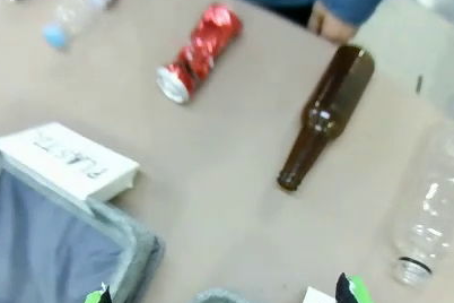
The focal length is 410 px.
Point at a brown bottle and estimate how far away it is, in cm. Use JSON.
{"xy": [328, 120], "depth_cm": 43.2}
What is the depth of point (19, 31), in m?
0.55
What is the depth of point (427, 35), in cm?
153.7
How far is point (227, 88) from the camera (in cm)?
50.3
